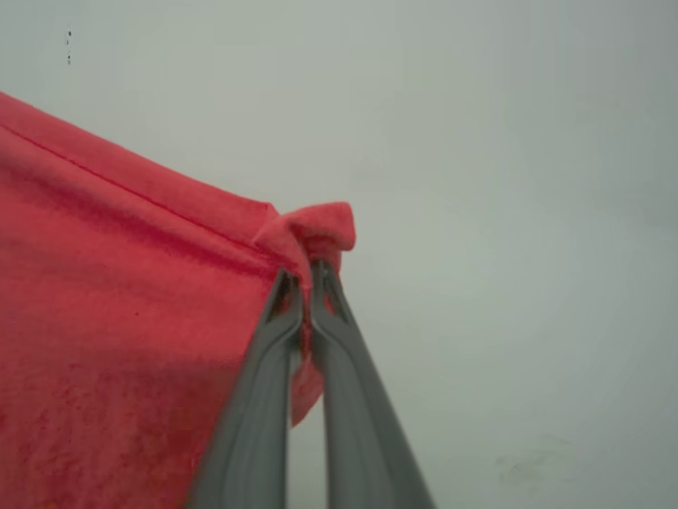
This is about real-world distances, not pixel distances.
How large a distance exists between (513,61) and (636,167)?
18.1 centimetres

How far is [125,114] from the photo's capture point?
36.4 centimetres

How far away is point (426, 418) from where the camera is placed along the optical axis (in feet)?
1.483

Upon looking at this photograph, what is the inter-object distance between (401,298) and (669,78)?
40.2cm

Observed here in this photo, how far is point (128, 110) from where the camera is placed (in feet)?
1.191

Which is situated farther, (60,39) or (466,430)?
(466,430)

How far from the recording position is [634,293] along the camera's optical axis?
0.410 m

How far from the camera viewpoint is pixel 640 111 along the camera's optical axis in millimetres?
413

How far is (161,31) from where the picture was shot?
0.362 m

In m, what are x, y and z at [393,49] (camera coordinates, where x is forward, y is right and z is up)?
(0.422, 0.065, 0.247)

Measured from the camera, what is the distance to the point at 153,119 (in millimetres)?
365

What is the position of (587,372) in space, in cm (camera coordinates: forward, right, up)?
(43.4, 29.4, -14.0)

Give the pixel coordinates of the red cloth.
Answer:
(30, 283)

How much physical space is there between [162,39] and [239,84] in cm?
10.0

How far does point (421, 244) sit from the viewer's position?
0.398m

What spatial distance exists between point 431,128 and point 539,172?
0.411ft

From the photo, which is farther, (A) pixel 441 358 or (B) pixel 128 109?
(A) pixel 441 358

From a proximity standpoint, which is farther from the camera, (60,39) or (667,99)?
(667,99)
